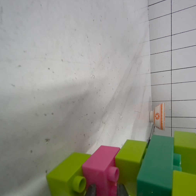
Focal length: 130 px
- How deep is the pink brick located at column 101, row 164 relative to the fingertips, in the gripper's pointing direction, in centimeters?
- I'd say 0.5 centimeters.
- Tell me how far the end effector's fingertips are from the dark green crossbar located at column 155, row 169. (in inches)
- 1.6 inches.
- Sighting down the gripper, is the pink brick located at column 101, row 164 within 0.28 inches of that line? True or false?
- false
